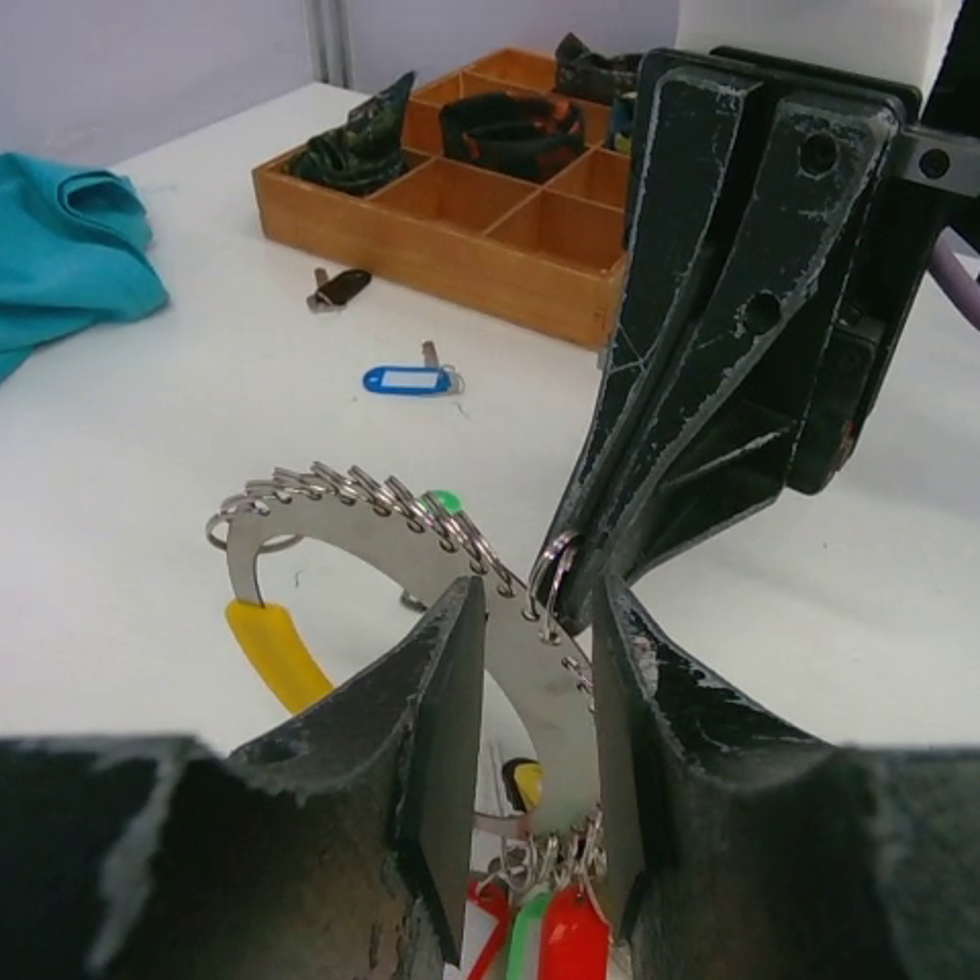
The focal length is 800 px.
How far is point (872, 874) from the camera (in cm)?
3.1
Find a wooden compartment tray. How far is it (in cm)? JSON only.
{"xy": [525, 254], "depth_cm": 46.0}
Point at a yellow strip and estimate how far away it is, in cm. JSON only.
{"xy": [266, 633], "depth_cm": 20.2}
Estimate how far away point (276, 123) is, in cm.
70.0
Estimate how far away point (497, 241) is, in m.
0.468
